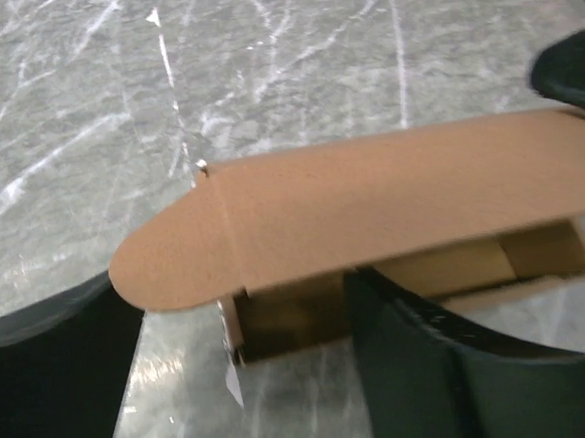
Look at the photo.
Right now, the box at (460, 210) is 7.6 centimetres from the gripper tips.
